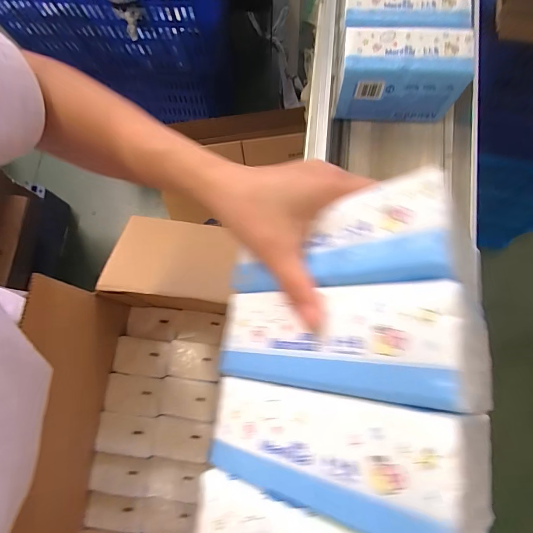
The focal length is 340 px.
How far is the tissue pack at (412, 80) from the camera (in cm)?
40.2
